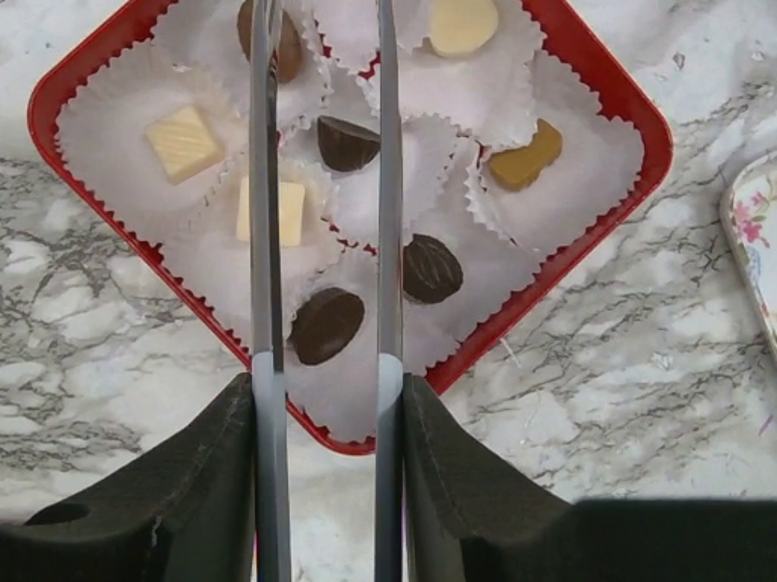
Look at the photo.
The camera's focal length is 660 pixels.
Let's figure out how wide the brown chocolate near (x=328, y=318) is.
Maybe 0.035 meters.
Estimate depth: the dark chocolate near (x=430, y=266).
About 0.281 meters.
Calculate the distance from the dark chocolate near (x=430, y=266) to the red box near (x=572, y=44).
Just about 0.106 meters.
depth of the brown chocolate near (x=328, y=318)
It's roughly 0.277 meters from the lens.
